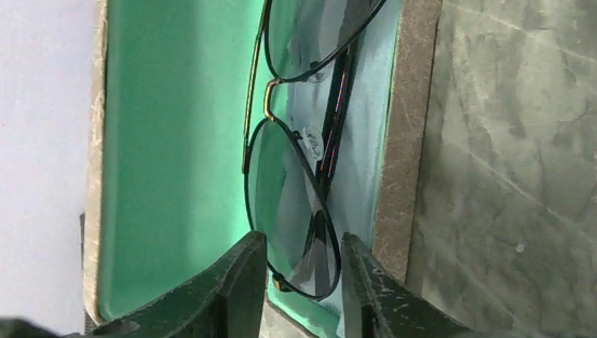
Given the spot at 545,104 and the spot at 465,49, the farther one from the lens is the spot at 465,49.
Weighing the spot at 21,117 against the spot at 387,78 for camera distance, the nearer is the spot at 387,78.
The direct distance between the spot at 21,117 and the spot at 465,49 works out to 485 mm.
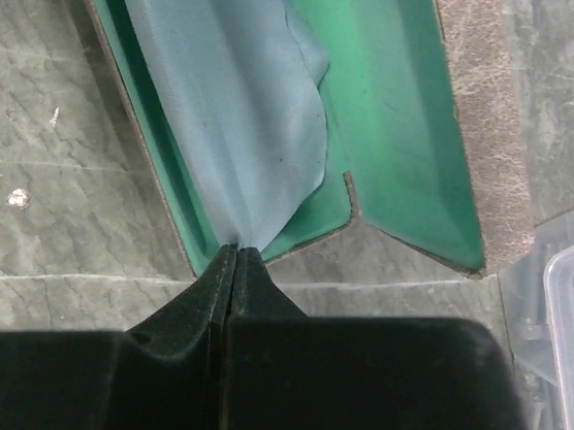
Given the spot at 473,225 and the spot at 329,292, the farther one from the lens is the spot at 329,292.
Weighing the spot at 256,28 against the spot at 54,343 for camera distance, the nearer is the spot at 54,343.
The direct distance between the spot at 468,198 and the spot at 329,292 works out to 98 mm.
